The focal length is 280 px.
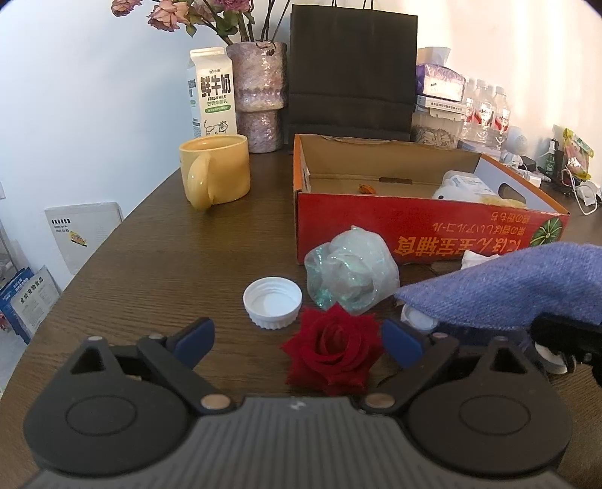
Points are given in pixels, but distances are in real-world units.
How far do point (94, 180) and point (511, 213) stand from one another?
3.373 ft

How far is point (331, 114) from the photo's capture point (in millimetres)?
517

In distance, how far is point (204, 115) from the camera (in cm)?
45.6

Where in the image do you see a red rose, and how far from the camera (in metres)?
(333,354), 0.145 metres

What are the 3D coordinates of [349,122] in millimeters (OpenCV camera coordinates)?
(103, -262, 523)

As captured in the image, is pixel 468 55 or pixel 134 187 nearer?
pixel 468 55

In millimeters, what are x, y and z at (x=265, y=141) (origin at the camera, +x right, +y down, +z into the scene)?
(-69, -232, 558)

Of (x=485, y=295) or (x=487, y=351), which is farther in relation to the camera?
(x=485, y=295)

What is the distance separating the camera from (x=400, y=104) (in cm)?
48.6

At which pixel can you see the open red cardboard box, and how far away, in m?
(414, 229), 0.225 m

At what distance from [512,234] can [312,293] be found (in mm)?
216

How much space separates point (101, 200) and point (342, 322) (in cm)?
93.6

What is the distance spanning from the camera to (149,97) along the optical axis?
0.585 m

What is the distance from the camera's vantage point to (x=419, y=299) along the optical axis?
0.152 m

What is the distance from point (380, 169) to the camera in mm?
423

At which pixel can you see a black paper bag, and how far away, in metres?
[351,71], 0.463 metres

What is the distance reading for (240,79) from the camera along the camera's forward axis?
1.524 feet

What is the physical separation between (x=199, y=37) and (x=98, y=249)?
0.564 metres

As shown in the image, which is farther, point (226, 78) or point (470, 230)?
point (226, 78)

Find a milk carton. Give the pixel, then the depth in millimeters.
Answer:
(212, 94), 443 millimeters

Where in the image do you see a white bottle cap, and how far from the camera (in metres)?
[272, 301], 0.199 metres

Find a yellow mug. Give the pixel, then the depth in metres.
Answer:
(214,174), 0.331 metres

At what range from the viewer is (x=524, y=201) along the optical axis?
29.8 cm
